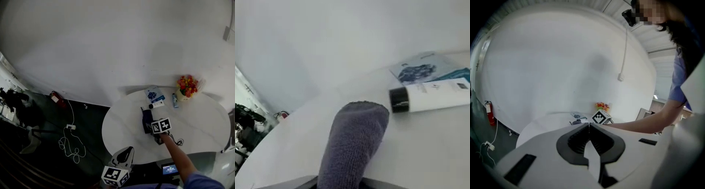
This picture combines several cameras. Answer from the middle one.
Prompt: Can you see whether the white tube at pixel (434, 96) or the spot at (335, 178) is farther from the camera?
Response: The white tube at pixel (434, 96).

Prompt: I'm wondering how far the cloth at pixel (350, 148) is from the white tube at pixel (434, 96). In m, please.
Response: 0.124m.

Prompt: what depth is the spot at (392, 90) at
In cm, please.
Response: 15.9cm.

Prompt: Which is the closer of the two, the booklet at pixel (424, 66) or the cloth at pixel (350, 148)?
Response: The cloth.

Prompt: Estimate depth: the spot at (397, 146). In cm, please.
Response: 12.7cm.

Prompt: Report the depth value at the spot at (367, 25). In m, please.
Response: 0.311m.

